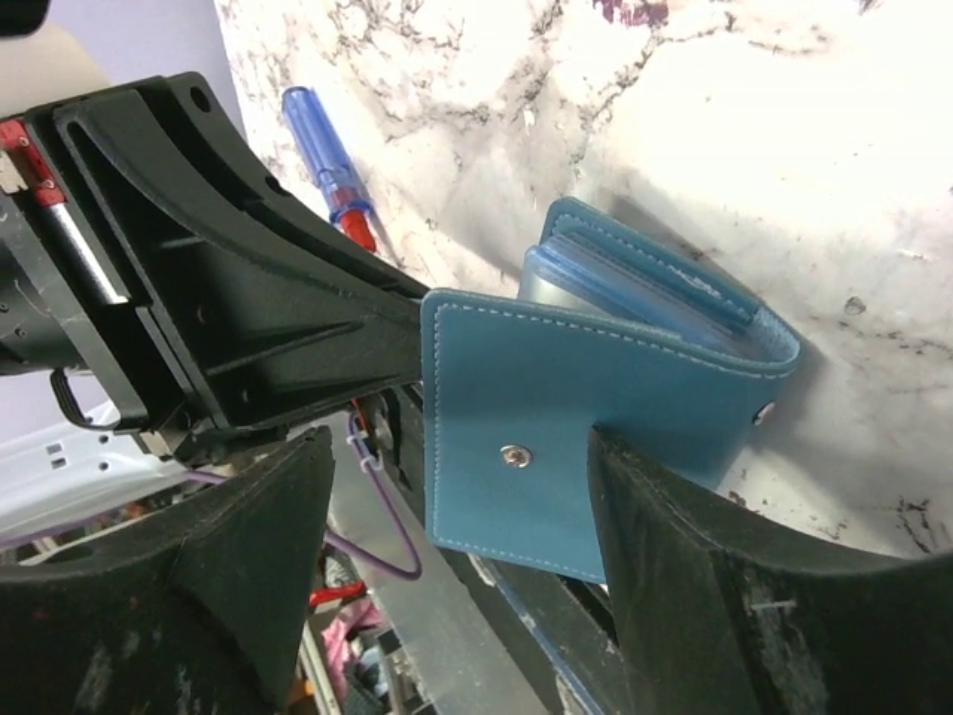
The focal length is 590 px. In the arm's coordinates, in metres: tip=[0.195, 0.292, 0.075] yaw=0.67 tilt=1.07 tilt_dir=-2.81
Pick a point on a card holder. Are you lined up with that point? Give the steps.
Card holder: pixel (521, 373)
Spot straight below the gripper: (488, 426)
Offset right in the picture ≈ 0.009 m
Offset up in the picture ≈ 0.021 m
Picture right, in the arm's axes = (cos(yaw), sin(yaw)) = (cos(0.67), sin(0.67)) = (0.784, 0.621)
Picture up, in the arm's axes = (-sin(yaw), cos(yaw)) = (-0.621, 0.784)
Move = offset right × picture right + offset up × picture up = 0.009 × (0.784, 0.621) + 0.021 × (-0.621, 0.784) = (-0.006, 0.022) m
New position = tip + move = (0.195, 0.292) + (-0.006, 0.022) = (0.189, 0.314) m
Length of the move = √((-0.006)² + 0.022²) = 0.023 m
Lined up (within 0.02 m)? 0.023 ≥ 0.02, so no
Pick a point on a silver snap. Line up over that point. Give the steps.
Silver snap: pixel (517, 458)
Spot straight below the gripper: (488, 426)
Offset right in the picture ≈ 0.003 m
Offset up in the picture ≈ -0.012 m
Picture right, in the arm's axes = (cos(yaw), sin(yaw)) = (cos(0.67), sin(0.67)) = (0.784, 0.621)
Picture up, in the arm's axes = (-sin(yaw), cos(yaw)) = (-0.621, 0.784)
Move = offset right × picture right + offset up × picture up = 0.003 × (0.784, 0.621) + (-0.012) × (-0.621, 0.784) = (0.010, -0.008) m
New position = tip + move = (0.195, 0.292) + (0.010, -0.008) = (0.205, 0.284) m
Length of the move = √(0.010² + (-0.008)²) = 0.013 m
Already lined up (within 0.02 m)? 0.013 < 0.02, so yes
